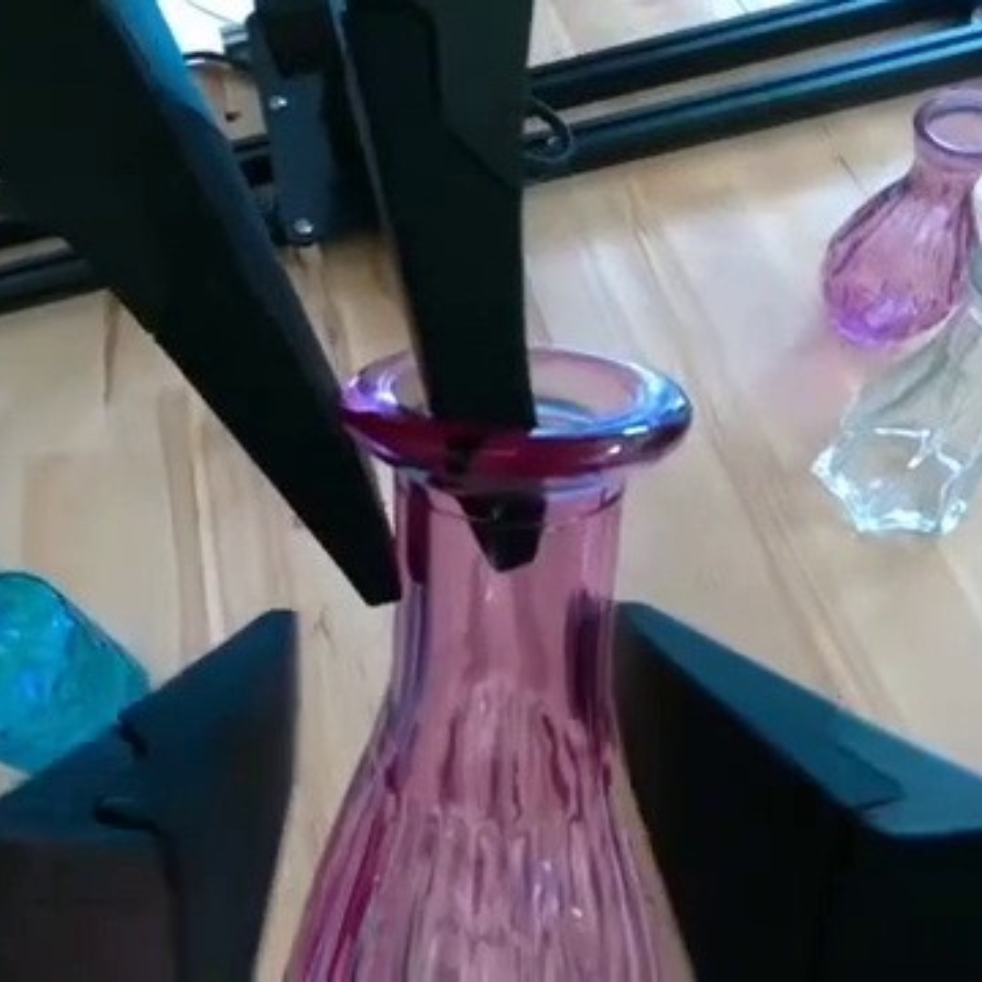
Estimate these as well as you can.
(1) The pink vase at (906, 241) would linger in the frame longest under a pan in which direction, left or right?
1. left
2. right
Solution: 2
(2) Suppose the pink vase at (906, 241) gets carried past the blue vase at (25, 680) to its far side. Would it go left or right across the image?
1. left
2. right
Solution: 1
